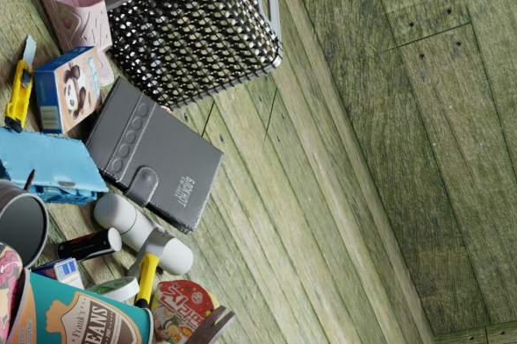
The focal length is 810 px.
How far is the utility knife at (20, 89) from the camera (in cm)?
103.2
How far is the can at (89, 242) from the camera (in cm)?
103.1
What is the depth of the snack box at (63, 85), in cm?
111.5
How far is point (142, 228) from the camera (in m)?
1.188
